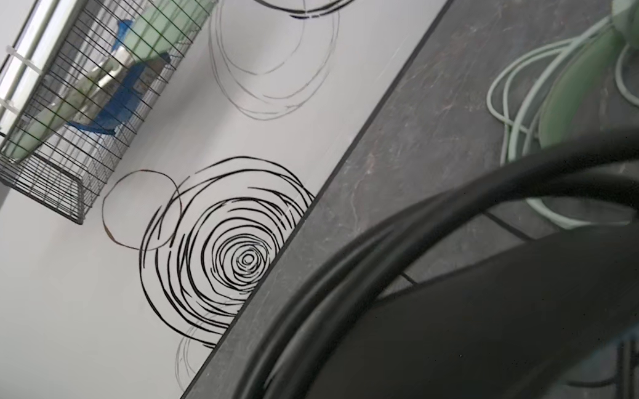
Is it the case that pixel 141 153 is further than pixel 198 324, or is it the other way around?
pixel 198 324

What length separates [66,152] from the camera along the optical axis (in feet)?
1.549

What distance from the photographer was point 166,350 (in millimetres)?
655

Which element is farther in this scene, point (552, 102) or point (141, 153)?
point (141, 153)

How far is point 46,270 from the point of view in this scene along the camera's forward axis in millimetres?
530

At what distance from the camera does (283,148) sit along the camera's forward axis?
661 millimetres

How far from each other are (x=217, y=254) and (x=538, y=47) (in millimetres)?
478

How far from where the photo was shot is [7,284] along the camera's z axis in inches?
19.96

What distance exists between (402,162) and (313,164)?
163mm

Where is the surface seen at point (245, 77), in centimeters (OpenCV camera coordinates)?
(-11.0, -15.8, 60.4)

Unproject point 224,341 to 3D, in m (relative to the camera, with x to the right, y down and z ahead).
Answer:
(-0.157, 0.219, 0.643)

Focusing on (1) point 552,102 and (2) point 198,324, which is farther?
(2) point 198,324

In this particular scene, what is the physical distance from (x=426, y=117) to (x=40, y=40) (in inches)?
18.51

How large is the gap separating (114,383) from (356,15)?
2.181ft

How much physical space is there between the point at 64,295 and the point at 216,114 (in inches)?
13.44

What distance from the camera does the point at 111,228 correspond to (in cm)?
56.5

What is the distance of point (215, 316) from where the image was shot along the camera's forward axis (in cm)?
68.1

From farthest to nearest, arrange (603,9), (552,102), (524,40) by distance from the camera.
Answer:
(524,40)
(603,9)
(552,102)

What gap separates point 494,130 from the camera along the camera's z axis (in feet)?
1.658

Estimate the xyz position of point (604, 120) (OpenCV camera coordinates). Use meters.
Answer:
(0.245, -0.060, 0.434)

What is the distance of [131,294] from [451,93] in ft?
1.721

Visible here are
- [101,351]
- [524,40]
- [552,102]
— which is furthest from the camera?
[101,351]

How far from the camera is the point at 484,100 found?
53.7 centimetres
